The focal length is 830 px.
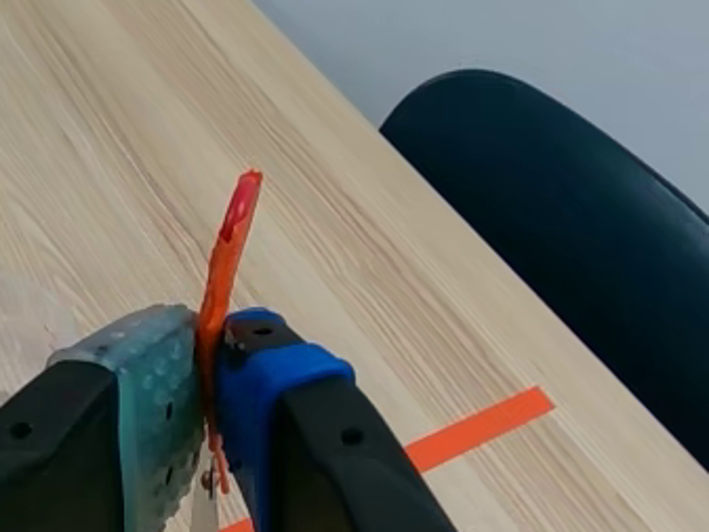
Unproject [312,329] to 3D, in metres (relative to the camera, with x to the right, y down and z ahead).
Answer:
(-0.028, 0.042, 0.544)

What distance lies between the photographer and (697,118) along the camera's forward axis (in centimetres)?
106.2

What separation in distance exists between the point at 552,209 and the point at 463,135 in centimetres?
9.8

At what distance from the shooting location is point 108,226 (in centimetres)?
55.9

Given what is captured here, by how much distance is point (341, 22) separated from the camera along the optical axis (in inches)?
37.78

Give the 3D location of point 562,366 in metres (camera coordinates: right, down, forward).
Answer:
(0.143, 0.071, 0.580)

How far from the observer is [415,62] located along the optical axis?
0.998 m

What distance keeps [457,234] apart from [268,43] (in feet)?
0.905

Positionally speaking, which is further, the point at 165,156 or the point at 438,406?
the point at 165,156

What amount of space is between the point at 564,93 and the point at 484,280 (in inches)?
19.28

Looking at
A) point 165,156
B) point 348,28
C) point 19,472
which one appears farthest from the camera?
point 348,28

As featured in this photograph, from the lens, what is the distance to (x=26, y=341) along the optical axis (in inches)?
18.66

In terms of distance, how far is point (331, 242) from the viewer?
60.8cm

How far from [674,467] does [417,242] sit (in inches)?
9.31

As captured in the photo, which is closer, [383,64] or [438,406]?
[438,406]

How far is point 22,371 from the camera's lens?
459mm

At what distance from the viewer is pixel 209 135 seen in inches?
25.93

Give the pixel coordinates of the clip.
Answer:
[234, 253]
